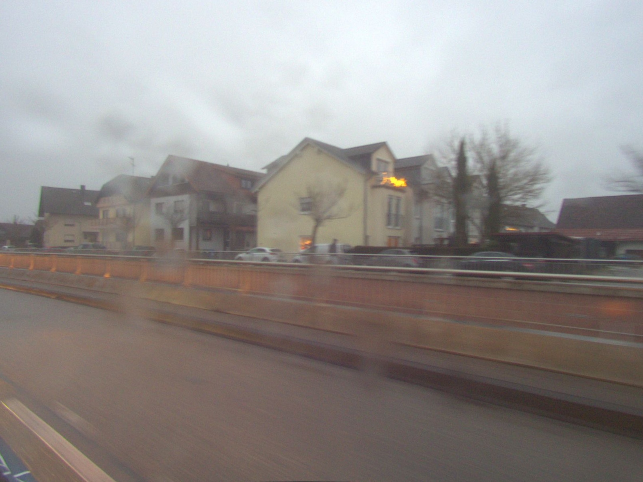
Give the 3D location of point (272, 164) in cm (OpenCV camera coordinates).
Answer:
(-418, -630, 3395)

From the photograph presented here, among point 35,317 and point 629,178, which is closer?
point 35,317

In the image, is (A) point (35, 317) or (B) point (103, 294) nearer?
(A) point (35, 317)

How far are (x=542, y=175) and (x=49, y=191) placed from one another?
2948 inches

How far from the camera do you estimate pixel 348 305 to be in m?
16.3

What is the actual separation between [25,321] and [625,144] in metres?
16.0

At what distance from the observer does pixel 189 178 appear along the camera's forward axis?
1510 inches

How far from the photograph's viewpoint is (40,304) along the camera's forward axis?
990 cm

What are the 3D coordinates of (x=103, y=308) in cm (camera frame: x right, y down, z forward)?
(-528, 159, 953)

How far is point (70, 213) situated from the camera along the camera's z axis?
215ft

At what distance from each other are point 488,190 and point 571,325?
16.7m

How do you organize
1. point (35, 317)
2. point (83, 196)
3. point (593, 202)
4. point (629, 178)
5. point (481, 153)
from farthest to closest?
point (83, 196)
point (593, 202)
point (481, 153)
point (629, 178)
point (35, 317)

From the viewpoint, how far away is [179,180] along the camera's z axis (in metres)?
40.1

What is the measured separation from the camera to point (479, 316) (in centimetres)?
1311

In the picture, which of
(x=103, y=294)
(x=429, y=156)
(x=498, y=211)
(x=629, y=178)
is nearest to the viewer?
(x=103, y=294)

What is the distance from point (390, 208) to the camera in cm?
2898

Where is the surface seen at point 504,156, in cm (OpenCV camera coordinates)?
(1086, -490, 2423)

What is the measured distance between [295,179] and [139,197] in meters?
25.5

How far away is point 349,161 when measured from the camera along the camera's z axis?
27.7 metres

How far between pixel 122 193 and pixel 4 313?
4175cm

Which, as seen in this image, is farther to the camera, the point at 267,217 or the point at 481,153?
the point at 267,217

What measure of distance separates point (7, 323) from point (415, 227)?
27624mm

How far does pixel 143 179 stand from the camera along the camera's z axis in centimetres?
5159
